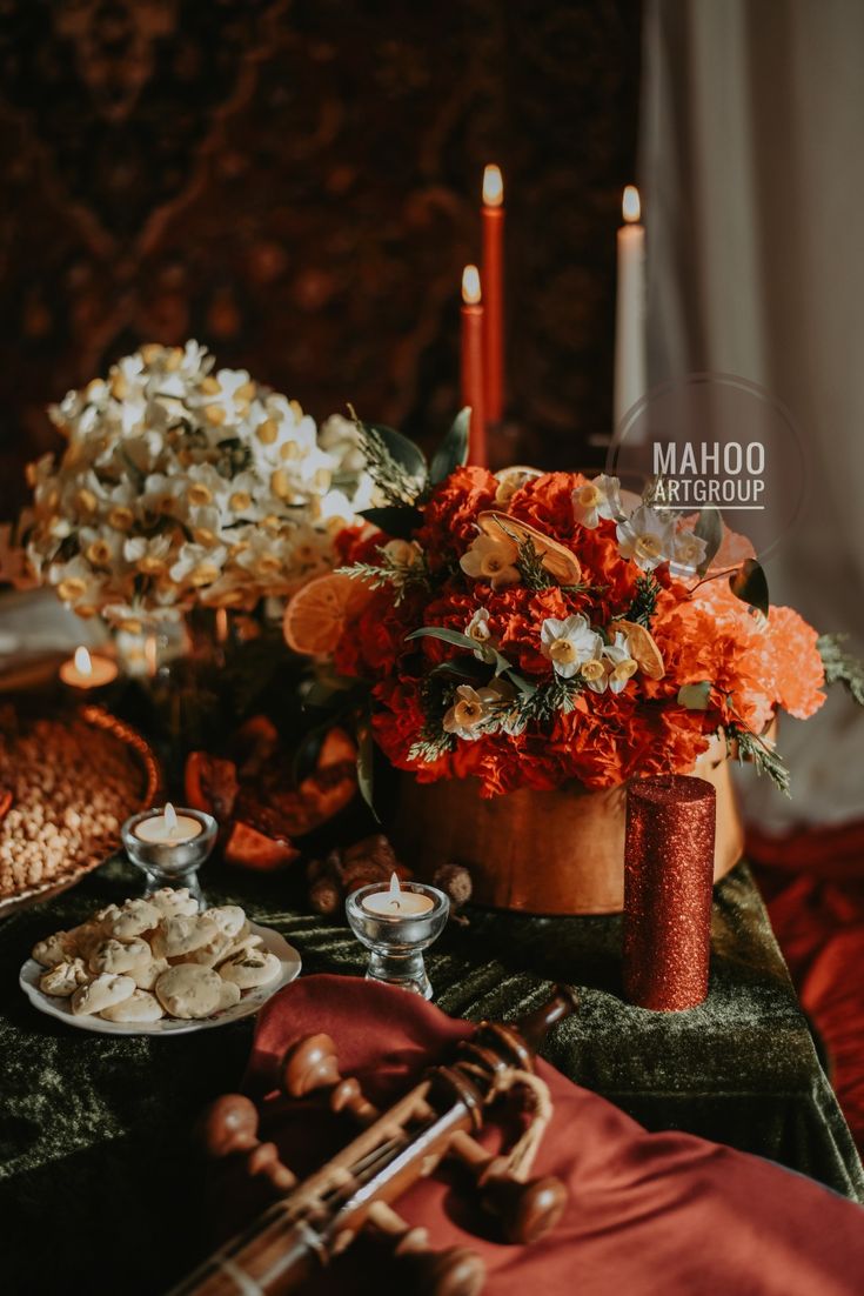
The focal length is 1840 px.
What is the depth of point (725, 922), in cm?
127.0
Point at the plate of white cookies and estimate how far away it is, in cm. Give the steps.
Location: (160, 967)
Edges: (20, 977), (300, 956)
Apparent span = √((300 − 20)² + (977 − 956)²) = 281 px
True span ≈ 17.3 cm
Depth = focal length × true span ÷ apparent span = 1840 × 17.3 ÷ 281 = 113.3 cm
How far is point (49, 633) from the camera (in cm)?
190.0
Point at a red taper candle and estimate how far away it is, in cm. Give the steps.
Location: (494, 293)
Edges: (491, 166), (494, 422)
Apparent span = √((494 − 491)² + (422 − 166)²) = 256 px
True span ≈ 23.1 cm
Depth = focal length × true span ÷ apparent span = 1840 × 23.1 ÷ 256 = 166.0 cm
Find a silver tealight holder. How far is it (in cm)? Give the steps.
Location: (397, 929)
Edges: (392, 876), (408, 989)
Apparent span = √((408 − 392)² + (989 − 876)²) = 114 px
True span ≈ 7.0 cm
Depth = focal length × true span ÷ apparent span = 1840 × 7.0 ÷ 114 = 113.0 cm
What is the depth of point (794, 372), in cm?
220.0
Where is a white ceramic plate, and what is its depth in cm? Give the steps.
Location: (168, 1024)
Edges: (34, 1006), (297, 975)
Apparent span = √((297 − 34)² + (1006 − 975)²) = 265 px
True span ≈ 16.3 cm
Depth = focal length × true span ÷ apparent span = 1840 × 16.3 ÷ 265 = 113.2 cm
